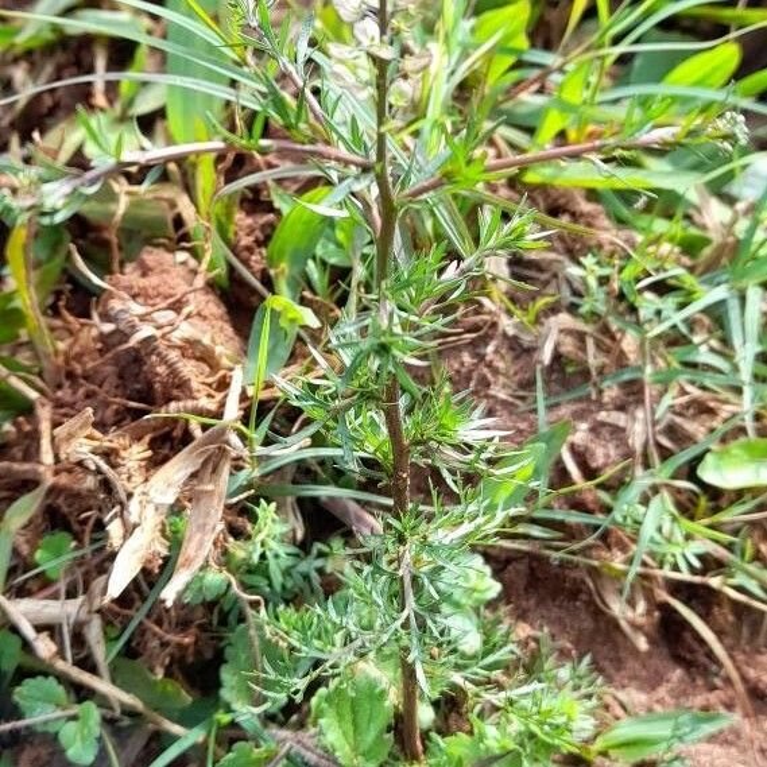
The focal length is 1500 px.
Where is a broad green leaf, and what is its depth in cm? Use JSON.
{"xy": [658, 733], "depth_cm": 46.9}
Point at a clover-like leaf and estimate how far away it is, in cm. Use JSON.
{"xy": [81, 735], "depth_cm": 46.3}
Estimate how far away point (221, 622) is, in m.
0.489
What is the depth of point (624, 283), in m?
0.517
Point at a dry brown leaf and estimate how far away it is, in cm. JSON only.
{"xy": [158, 507], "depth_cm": 46.6}
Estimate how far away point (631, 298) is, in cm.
51.7
